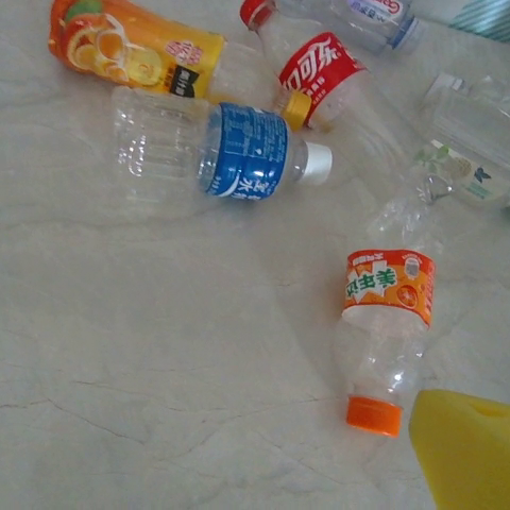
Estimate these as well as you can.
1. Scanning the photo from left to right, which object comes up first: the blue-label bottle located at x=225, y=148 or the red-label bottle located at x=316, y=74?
the blue-label bottle
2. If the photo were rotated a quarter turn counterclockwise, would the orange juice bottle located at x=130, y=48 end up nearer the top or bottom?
bottom
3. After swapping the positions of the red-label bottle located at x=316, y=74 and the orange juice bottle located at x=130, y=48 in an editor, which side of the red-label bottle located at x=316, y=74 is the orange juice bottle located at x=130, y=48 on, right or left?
right
